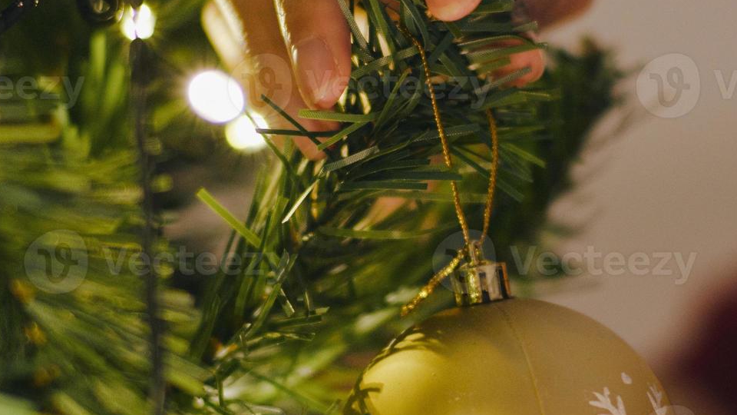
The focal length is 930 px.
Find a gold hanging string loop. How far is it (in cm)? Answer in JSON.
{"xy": [469, 247], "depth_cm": 18.2}
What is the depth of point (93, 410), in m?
0.156
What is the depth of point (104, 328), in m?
0.155
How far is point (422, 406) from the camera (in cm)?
15.9
